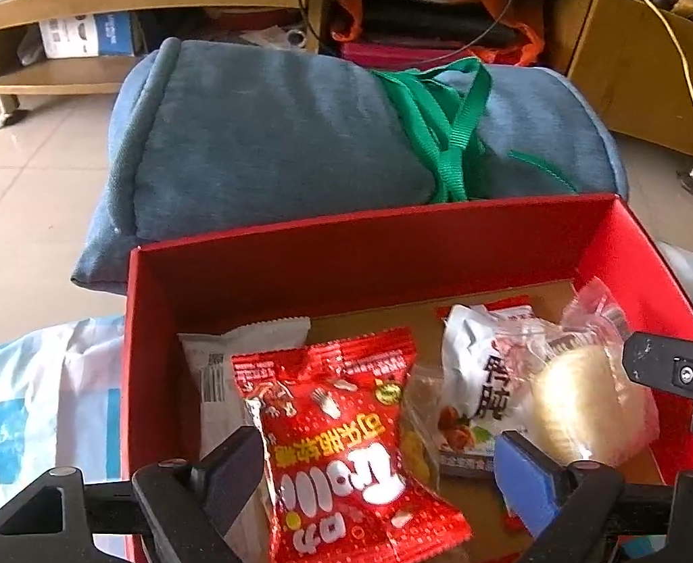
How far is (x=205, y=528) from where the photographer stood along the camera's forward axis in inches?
2.95

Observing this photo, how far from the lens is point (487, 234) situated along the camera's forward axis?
28.4 centimetres

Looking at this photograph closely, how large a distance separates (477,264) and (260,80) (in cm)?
18.5

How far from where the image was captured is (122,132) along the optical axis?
0.26 metres

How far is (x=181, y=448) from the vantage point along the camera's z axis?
0.765 feet

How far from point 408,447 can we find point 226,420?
0.284ft

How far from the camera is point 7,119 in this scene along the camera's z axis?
3.025 feet

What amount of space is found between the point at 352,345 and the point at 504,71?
31.2 centimetres

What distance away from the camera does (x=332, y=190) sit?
0.28 m

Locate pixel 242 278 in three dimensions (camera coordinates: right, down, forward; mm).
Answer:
(-56, -2, 271)

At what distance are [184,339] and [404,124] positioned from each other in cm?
20.4

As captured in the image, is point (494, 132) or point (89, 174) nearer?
point (494, 132)

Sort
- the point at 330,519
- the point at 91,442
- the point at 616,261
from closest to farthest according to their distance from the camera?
the point at 330,519 < the point at 91,442 < the point at 616,261

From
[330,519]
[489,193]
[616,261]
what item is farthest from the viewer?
[489,193]

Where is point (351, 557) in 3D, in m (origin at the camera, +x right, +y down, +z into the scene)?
(0.000, 0.107, 0.176)

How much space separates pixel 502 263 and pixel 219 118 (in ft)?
0.63

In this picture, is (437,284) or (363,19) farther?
(363,19)

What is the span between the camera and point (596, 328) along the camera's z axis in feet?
0.71

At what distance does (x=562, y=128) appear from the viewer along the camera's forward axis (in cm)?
34.6

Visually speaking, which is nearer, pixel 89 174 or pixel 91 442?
pixel 91 442

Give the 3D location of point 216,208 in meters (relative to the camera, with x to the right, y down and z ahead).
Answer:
(-0.069, -0.039, 0.260)

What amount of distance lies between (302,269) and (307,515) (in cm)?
13.5

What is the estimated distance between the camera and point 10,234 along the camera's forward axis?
0.72 metres
